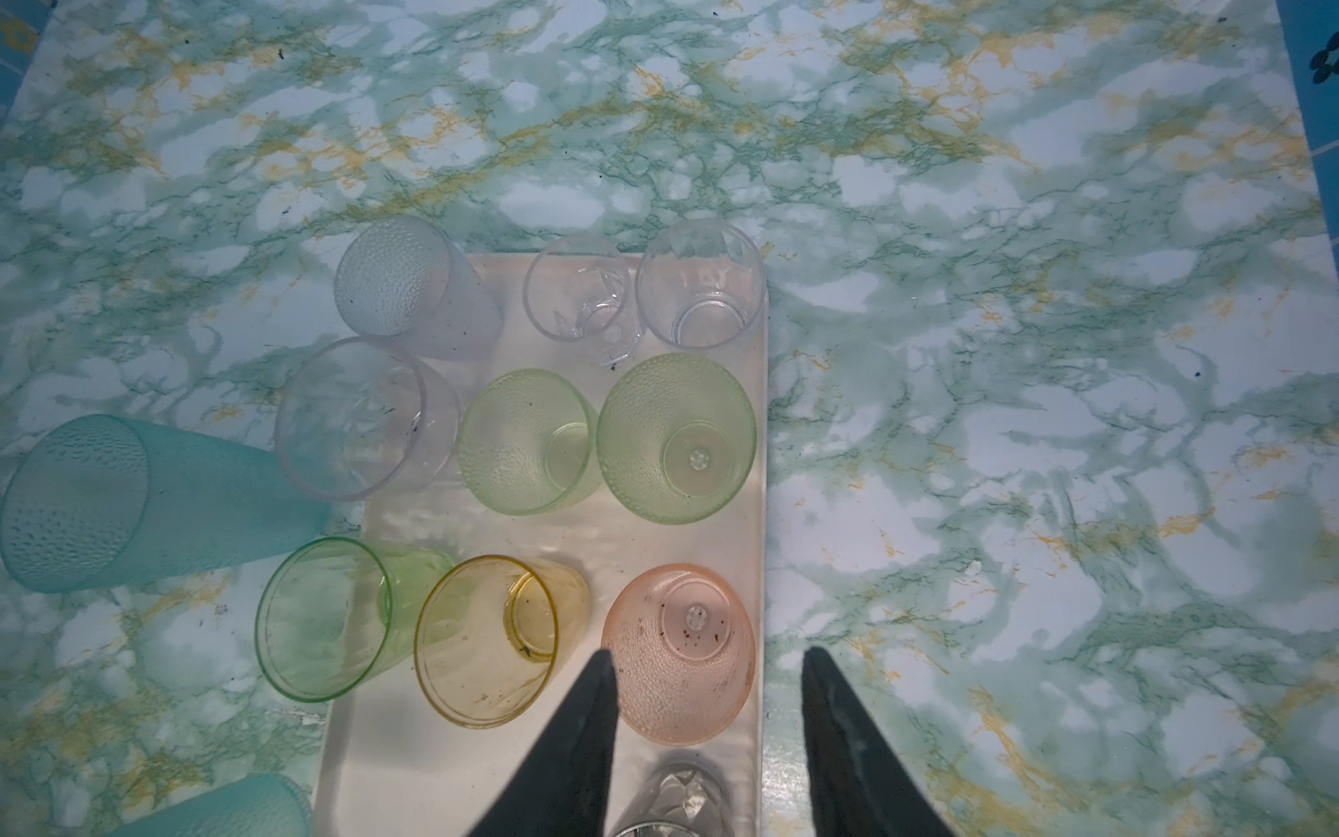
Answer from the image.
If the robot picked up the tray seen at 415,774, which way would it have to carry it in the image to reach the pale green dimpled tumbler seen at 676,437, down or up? Up
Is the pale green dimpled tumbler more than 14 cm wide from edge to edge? No
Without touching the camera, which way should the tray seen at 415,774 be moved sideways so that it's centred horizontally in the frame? Right
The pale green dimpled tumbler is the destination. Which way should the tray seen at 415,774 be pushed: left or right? Right
